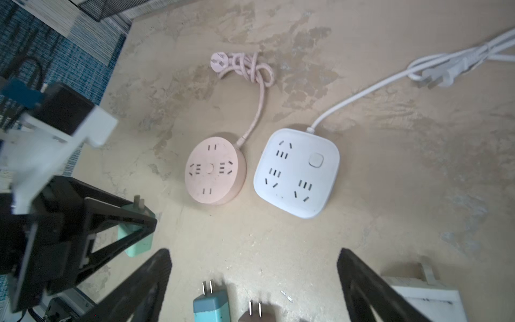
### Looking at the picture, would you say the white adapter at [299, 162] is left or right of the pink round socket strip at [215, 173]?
right

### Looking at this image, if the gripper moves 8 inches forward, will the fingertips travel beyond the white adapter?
yes

